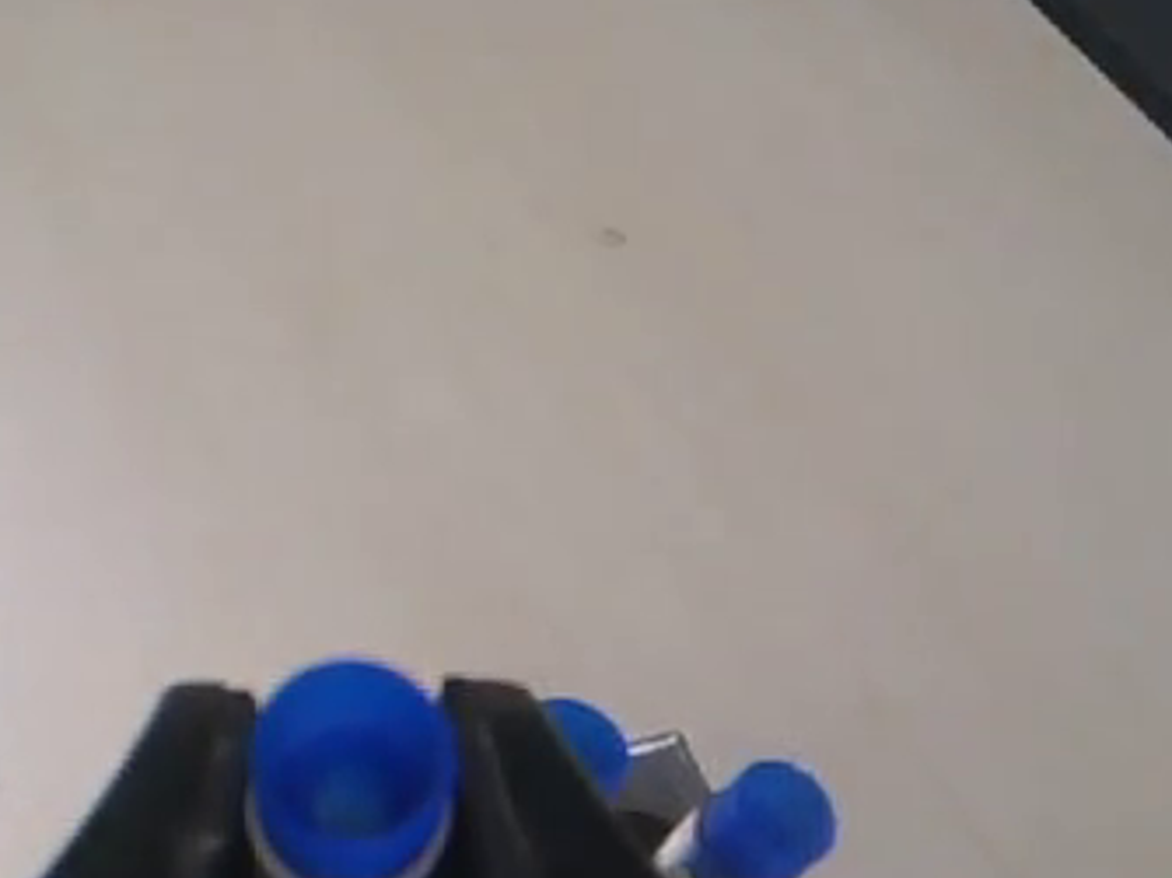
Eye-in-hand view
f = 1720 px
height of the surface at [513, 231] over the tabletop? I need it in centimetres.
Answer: 0.0 cm
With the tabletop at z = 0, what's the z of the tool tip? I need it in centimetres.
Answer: 17.0 cm
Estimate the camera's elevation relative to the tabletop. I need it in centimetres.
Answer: 27.6 cm
